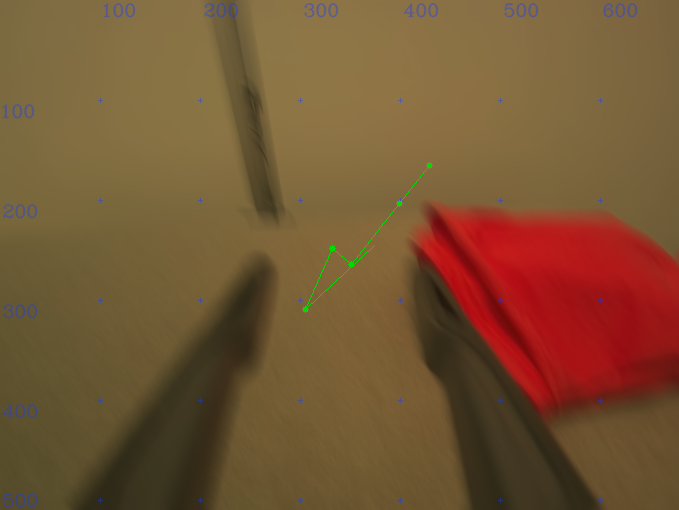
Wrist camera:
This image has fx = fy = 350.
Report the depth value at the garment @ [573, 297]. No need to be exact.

Around 0.22 m.

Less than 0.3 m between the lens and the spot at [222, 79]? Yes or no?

No.

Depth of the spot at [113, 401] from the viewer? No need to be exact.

Around 0.24 m.

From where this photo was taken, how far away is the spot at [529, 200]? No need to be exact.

Around 0.72 m.

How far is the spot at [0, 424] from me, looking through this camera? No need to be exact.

Around 0.23 m.

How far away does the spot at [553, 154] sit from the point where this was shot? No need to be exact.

Around 0.66 m.

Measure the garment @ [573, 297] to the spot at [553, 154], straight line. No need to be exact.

Around 0.56 m.

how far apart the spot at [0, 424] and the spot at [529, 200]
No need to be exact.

Around 0.83 m.

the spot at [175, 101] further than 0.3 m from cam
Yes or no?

Yes.

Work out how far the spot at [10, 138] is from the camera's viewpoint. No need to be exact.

Around 0.72 m.

